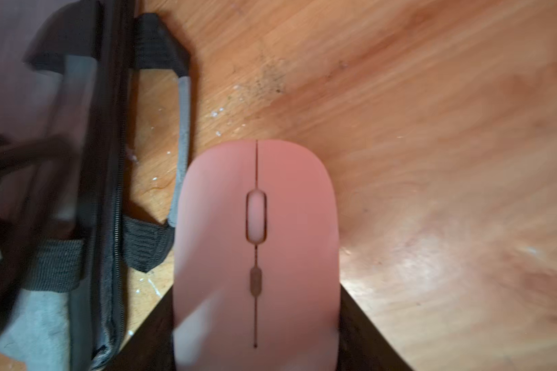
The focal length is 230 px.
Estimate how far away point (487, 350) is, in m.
0.123
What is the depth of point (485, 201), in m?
0.119
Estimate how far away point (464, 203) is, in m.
0.122
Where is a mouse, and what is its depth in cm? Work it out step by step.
Position in the image: (256, 291)
Edge pixels: (174, 255), (338, 255)
Size in the image = 338 - 174 = 164 px
True size ≈ 5.1 cm
Depth = focal length * true size / size in the image = 230 * 5.1 / 164 = 7.2 cm
